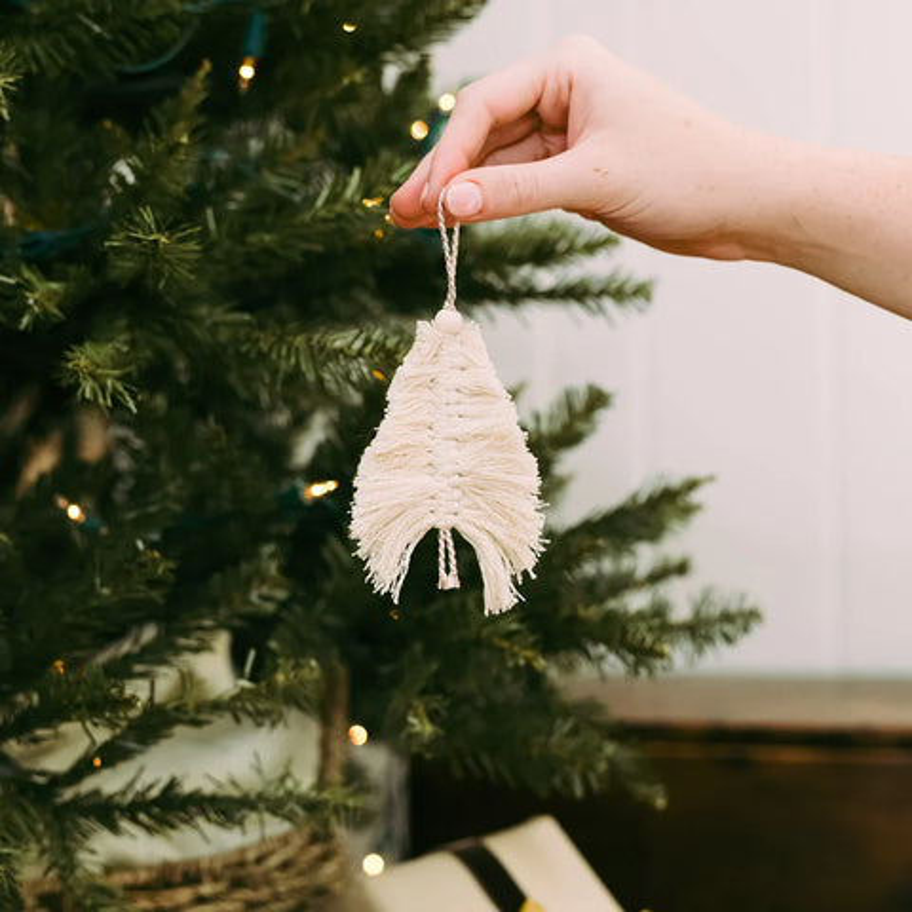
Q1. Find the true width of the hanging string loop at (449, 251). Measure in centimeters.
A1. Close to 0.6 centimeters.

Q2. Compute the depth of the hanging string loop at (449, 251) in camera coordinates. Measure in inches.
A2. 27.0 inches.

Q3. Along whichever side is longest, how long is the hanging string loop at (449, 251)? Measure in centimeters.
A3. I make the hanging string loop at (449, 251) about 5.0 centimeters.

